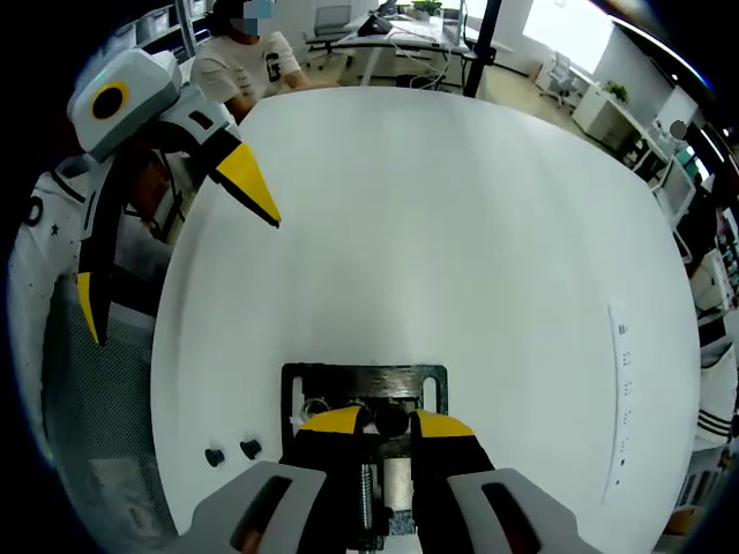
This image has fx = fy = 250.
the spot at pixel (398,450) depth from viewpoint (centimeters): 14
distance the spot at pixel (259,283) to the spot at pixel (328,161) (centimeters): 18
the spot at pixel (231,427) distance from viewpoint (centimeters): 17
camera-to-spot at pixel (334,146) distance (centimeters): 29
